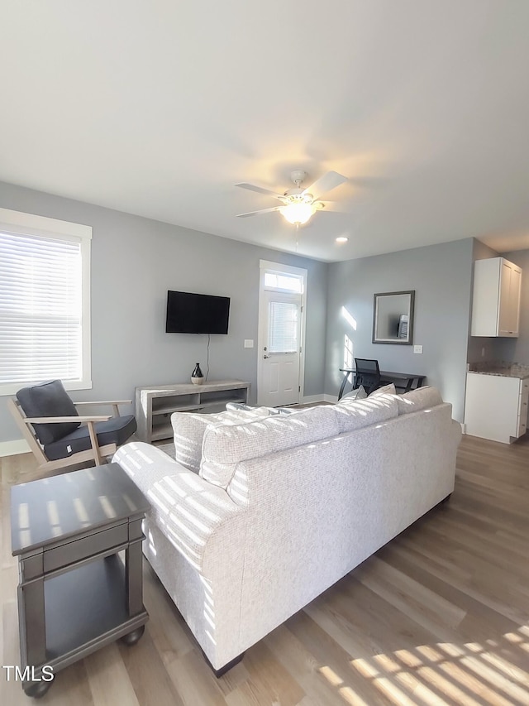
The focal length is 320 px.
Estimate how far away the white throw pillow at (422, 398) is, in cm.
228.3
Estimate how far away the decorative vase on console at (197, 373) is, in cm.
405.7
